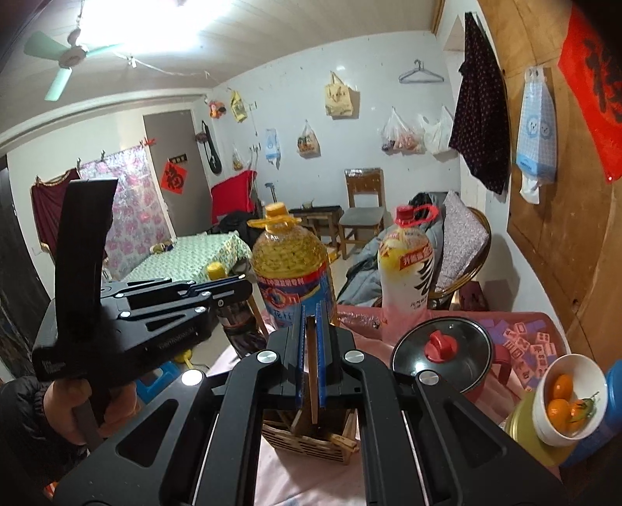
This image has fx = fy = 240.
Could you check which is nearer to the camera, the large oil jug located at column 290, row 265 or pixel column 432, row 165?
the large oil jug located at column 290, row 265
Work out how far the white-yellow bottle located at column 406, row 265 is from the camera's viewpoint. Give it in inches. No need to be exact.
around 15 in
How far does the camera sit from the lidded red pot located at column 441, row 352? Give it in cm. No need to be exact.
around 29 cm
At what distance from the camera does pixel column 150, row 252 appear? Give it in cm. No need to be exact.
around 212 cm
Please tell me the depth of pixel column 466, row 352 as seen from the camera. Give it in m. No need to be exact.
around 0.28 m
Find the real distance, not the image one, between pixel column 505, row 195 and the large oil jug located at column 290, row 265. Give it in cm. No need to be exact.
around 104 cm
